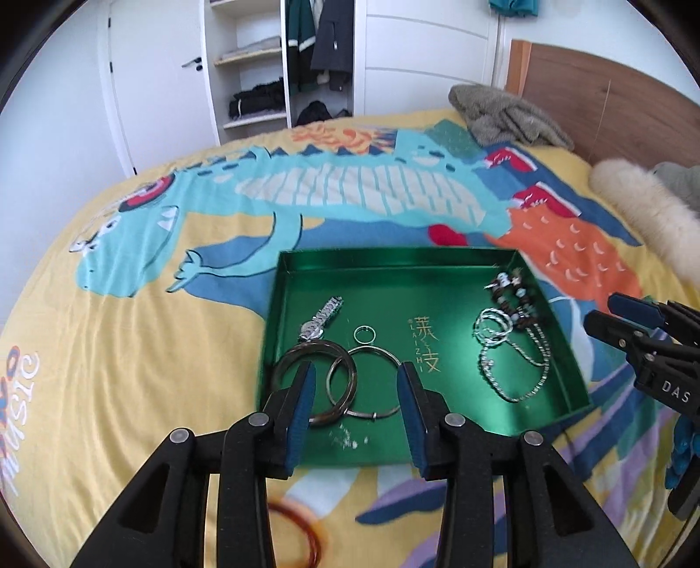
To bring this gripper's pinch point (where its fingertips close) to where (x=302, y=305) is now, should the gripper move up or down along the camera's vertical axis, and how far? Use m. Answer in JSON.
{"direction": "up", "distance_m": 0.027}

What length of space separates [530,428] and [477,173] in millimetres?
513

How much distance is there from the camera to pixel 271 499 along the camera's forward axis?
15.8cm

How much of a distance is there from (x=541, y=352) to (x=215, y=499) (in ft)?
1.129

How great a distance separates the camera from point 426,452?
67 mm

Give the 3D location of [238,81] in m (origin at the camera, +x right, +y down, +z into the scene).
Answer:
(-0.711, -1.313, 1.121)

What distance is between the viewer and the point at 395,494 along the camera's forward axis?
16.2 centimetres

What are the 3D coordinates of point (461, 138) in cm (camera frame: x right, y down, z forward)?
(29.2, -44.1, 61.1)

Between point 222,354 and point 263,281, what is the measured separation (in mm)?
99

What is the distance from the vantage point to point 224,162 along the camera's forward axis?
572mm

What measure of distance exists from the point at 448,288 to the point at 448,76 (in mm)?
1310

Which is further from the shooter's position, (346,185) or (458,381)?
(346,185)

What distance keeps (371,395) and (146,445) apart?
0.225m

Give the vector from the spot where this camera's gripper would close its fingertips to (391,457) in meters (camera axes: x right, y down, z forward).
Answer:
(0.028, 0.090, 0.052)

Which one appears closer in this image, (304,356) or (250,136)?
(304,356)

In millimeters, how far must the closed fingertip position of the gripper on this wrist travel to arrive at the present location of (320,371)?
110

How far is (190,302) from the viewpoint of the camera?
0.905 ft

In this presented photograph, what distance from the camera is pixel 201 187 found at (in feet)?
1.570

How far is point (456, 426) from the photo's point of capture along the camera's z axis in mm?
71

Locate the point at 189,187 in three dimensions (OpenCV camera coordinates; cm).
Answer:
(-37.0, -24.6, 48.1)

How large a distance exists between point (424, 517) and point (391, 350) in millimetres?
154

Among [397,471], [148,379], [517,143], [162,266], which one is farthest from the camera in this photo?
[517,143]

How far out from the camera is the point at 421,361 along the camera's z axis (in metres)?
0.239

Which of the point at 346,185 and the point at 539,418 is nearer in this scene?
the point at 539,418

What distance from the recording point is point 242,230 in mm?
365

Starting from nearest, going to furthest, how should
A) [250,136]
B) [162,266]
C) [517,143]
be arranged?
[162,266] < [517,143] < [250,136]

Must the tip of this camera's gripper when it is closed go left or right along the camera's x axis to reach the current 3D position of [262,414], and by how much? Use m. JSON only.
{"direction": "left", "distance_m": 0.029}
